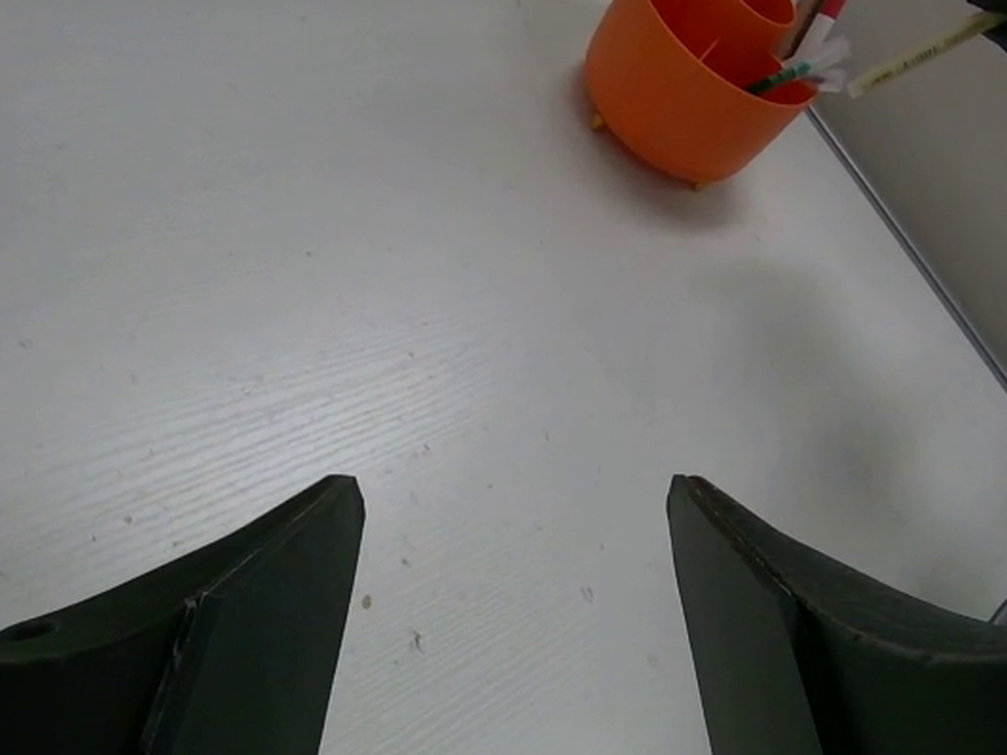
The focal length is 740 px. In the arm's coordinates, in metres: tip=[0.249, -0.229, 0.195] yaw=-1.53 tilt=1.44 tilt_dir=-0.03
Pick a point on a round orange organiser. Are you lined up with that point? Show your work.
Round orange organiser: at (681, 38)
Going straight down, the gripper lands at: (325, 666)
Error right in the image ~ 0.162 m
Error up in the image ~ 0.400 m
Image right, in the arm's axes = (cos(yaw), sin(yaw)) = (cos(-1.53), sin(-1.53)) = (0.041, -0.999)
Image up, in the arm's axes = (-sin(yaw), cos(yaw)) = (0.999, 0.041)
Move = error right * image right + error up * image up = 0.162 * (0.041, -0.999) + 0.400 * (0.999, 0.041) = (0.406, -0.145) m
New position = tip + move = (0.249, -0.229) + (0.406, -0.145) = (0.655, -0.374) m
Distance to move = sqrt(0.406**2 + (-0.145)**2) = 0.431 m
Lined up (within 0.02 m)? 0.431 >= 0.02, so no
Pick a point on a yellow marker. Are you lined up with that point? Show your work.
Yellow marker: at (981, 23)
Going straight down, the gripper lands at: (325, 666)
Error right in the image ~ 0.276 m
Error up in the image ~ 0.329 m
Image right, in the arm's axes = (cos(yaw), sin(yaw)) = (cos(-1.53), sin(-1.53)) = (0.041, -0.999)
Image up, in the arm's axes = (-sin(yaw), cos(yaw)) = (0.999, 0.041)
Move = error right * image right + error up * image up = 0.276 * (0.041, -0.999) + 0.329 * (0.999, 0.041) = (0.340, -0.262) m
New position = tip + move = (0.249, -0.229) + (0.340, -0.262) = (0.589, -0.491) m
Distance to move = sqrt(0.340**2 + (-0.262)**2) = 0.429 m
Lined up (within 0.02 m)? 0.429 >= 0.02, so no
